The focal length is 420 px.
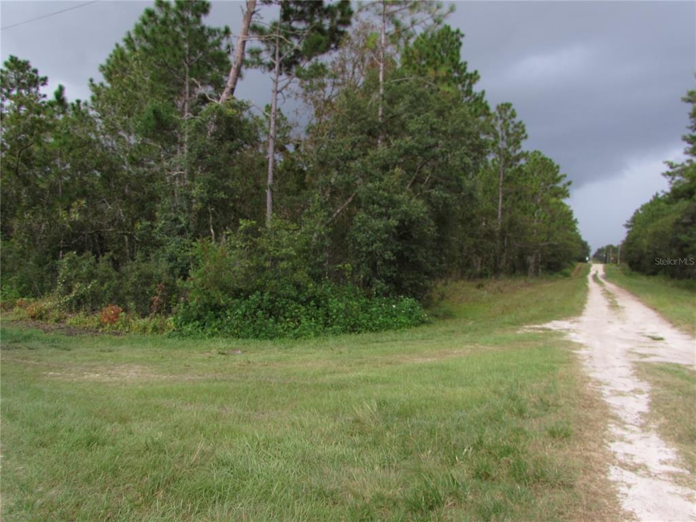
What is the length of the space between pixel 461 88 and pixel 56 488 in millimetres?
26094

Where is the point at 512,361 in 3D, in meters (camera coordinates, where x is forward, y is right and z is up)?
(7.43, 2.92, -1.79)

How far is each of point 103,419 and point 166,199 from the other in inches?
481

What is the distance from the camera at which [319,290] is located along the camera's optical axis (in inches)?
527

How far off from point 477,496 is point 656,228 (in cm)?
4055

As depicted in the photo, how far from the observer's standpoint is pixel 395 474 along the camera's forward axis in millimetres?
3145

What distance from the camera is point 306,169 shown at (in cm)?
1745

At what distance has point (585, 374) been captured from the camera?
21.7ft

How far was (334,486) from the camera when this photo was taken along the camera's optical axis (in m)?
2.95

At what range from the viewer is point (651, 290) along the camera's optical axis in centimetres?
2617

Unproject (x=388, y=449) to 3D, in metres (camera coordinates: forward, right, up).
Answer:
(3.55, 0.34, -1.60)

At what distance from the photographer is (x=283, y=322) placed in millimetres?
12211

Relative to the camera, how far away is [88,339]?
10.5 meters

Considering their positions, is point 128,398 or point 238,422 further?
point 128,398

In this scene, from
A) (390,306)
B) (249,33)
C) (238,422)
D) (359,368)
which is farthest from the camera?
(249,33)

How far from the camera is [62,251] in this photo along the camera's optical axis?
56.3 ft

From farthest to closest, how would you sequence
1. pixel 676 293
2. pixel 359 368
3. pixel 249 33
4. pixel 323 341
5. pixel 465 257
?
pixel 465 257 > pixel 676 293 > pixel 249 33 > pixel 323 341 > pixel 359 368

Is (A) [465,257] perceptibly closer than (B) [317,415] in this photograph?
No

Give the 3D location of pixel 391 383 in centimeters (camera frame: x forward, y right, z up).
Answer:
(594, 62, -174)

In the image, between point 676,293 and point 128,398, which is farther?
point 676,293

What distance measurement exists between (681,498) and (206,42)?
797 inches

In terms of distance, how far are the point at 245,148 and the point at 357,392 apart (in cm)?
1371

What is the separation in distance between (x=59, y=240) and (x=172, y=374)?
44.9 feet
